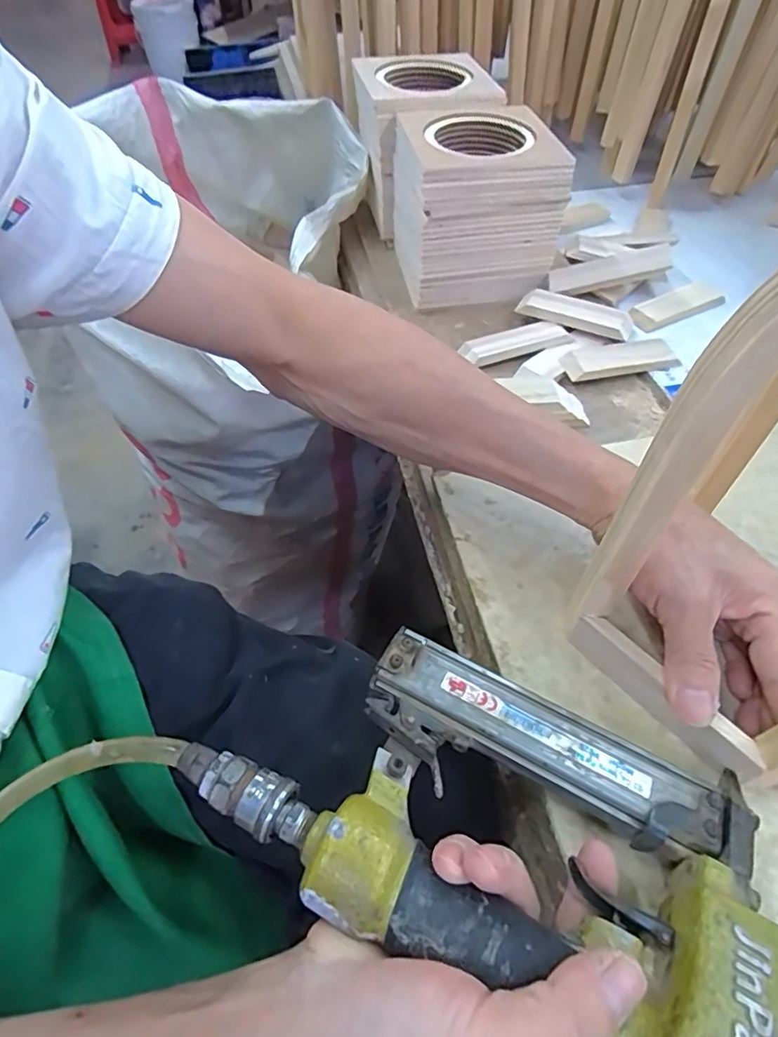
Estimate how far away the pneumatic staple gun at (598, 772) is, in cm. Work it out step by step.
Opposite edges: (305, 840), (777, 1029)
Physical span ≈ 19.8 cm
Span in the image = √((777 − 305)² + (1029 − 840)²) = 508 px
Focal length ≈ 550 px
Distance from the camera = focal length × physical span ÷ span in the image = 550 × 19.8 ÷ 508 = 21.4 cm
